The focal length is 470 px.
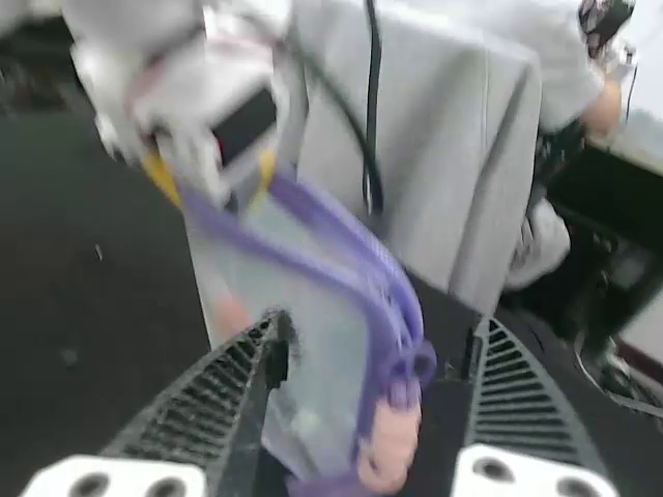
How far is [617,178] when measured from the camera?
118.8 cm

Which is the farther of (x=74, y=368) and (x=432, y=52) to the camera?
(x=432, y=52)

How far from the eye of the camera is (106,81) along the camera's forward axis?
19.2 centimetres

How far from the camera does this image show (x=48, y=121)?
0.585 metres

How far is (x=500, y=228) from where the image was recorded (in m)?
0.674

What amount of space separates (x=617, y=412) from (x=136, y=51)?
0.459 metres

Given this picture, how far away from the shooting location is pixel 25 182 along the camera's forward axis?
48.2 centimetres

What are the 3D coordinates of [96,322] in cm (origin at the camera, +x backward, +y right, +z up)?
(-36.5, -17.7, -6.0)

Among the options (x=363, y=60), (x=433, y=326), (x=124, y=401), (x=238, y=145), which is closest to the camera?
(x=238, y=145)

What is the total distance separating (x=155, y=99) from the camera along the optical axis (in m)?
0.177

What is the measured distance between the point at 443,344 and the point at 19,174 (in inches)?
18.16

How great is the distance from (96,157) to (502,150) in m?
0.508

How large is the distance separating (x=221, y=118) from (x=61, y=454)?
0.241m

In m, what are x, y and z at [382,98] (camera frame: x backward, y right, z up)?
(-0.626, 0.077, 0.195)

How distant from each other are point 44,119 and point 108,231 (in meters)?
0.245

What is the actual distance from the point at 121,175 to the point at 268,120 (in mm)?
398

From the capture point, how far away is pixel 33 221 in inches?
17.28

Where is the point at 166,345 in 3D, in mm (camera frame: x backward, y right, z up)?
(-362, -122, -77)

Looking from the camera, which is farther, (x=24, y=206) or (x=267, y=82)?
(x=24, y=206)

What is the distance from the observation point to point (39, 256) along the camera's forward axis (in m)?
0.406

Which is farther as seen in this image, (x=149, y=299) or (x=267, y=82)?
(x=149, y=299)

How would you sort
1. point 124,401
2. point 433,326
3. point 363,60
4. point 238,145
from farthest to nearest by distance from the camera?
point 363,60 > point 433,326 > point 124,401 > point 238,145

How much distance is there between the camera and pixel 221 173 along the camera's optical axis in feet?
0.576
